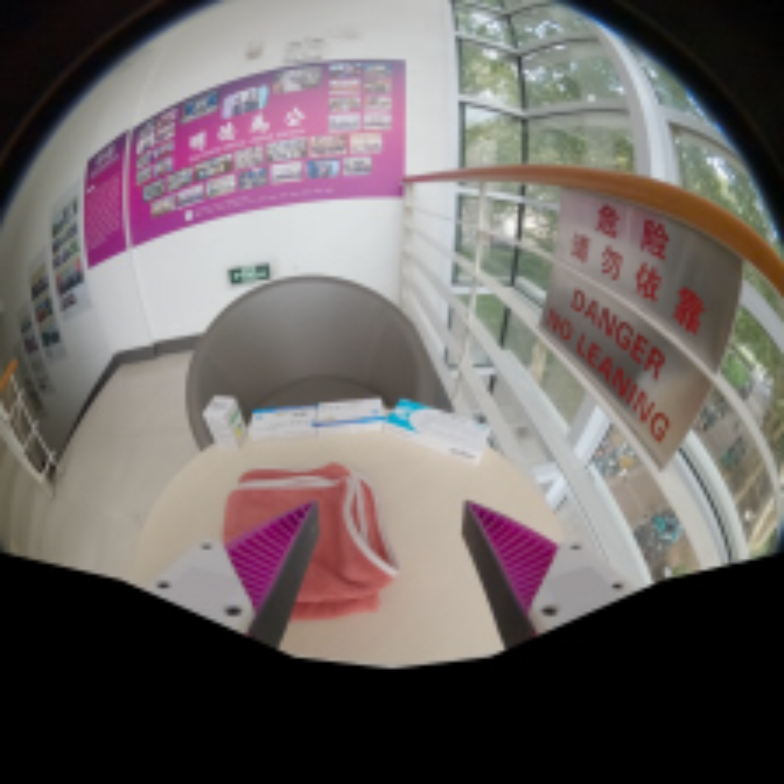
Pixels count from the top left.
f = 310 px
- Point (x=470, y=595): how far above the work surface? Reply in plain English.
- Relative to the work surface, the height of point (x=470, y=595) is 0.000 metres.
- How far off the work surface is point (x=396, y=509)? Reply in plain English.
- Measured up from the work surface, point (x=396, y=509) is at 0.000 metres.
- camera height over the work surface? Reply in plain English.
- The camera is 0.344 metres above the work surface.
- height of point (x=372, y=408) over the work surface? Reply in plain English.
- Relative to the work surface, the height of point (x=372, y=408) is 0.020 metres.
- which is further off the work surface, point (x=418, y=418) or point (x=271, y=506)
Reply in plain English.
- The one that's higher is point (x=271, y=506).
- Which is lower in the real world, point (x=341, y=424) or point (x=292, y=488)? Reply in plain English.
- Of point (x=341, y=424) and point (x=292, y=488), point (x=341, y=424) is lower.
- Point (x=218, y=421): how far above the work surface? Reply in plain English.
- Relative to the work surface, the height of point (x=218, y=421) is 0.061 metres.
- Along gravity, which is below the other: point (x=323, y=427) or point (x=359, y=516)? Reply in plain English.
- The one that's lower is point (x=323, y=427).
